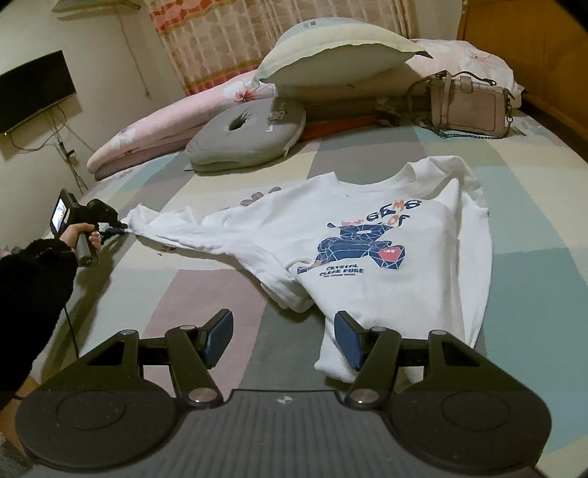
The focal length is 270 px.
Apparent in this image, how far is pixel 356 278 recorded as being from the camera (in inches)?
8.39

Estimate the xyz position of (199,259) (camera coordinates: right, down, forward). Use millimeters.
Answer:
(-135, 10, 423)

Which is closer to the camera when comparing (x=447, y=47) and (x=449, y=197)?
(x=449, y=197)

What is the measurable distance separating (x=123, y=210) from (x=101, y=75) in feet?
6.462

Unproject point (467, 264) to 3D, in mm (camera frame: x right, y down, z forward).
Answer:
(211, 14, 265)

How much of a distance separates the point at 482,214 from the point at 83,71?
8.513 feet

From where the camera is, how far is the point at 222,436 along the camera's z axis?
0.143 feet

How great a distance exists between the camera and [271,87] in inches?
28.70

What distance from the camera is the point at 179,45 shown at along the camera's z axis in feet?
6.386

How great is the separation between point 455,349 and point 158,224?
51.3cm

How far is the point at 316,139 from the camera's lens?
66.2 centimetres

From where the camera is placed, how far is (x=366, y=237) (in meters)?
0.264

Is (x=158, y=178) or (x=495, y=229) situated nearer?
(x=495, y=229)

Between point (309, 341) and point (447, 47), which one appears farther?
point (447, 47)

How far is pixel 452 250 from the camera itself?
9.96 inches

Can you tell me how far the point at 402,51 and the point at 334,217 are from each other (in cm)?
46.7

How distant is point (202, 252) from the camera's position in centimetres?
43.5
